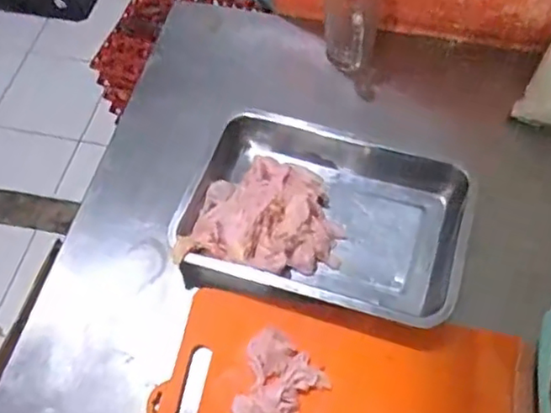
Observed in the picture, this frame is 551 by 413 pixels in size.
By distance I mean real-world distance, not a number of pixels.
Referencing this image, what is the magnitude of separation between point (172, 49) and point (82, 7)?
143.0 cm

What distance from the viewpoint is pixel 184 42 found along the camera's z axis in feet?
2.678

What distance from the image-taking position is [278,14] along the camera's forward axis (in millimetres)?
841

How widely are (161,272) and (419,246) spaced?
312mm

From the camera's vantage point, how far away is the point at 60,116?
6.916ft

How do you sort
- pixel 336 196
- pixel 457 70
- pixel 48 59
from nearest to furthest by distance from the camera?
pixel 336 196, pixel 457 70, pixel 48 59

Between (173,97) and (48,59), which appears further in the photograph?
(48,59)

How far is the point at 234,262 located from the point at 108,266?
0.578 feet

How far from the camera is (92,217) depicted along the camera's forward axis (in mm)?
736

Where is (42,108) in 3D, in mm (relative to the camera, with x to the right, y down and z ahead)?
(-788, -330, 2093)

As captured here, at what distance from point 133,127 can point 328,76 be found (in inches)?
10.83

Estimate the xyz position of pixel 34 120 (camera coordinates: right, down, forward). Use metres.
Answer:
(-0.821, -0.292, 2.105)

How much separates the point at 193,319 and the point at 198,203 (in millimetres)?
130

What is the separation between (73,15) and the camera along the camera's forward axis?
2.054m

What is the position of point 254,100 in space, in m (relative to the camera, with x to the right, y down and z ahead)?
(-0.029, -0.146, 0.836)

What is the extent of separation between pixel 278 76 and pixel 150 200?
0.244m

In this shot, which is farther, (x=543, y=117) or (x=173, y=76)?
(x=173, y=76)

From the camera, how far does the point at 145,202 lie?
0.779m

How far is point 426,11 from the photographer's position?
2.524ft

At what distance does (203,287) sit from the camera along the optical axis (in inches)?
24.88

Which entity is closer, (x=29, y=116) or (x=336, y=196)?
(x=336, y=196)

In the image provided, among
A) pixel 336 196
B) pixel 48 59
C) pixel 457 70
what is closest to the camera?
pixel 336 196

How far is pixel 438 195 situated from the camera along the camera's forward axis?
2.272ft
